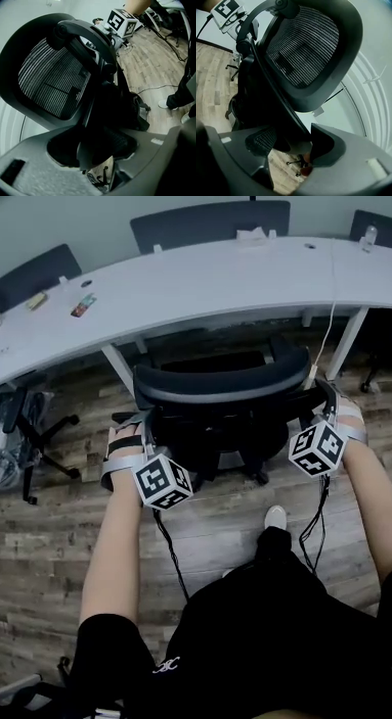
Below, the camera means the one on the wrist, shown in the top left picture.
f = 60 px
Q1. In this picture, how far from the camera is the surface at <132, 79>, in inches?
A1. 48.0 in

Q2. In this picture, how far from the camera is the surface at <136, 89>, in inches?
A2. 41.5 in

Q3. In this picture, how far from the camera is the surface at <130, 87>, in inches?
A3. 46.6 in

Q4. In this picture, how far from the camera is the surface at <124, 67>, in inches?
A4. 60.6 in

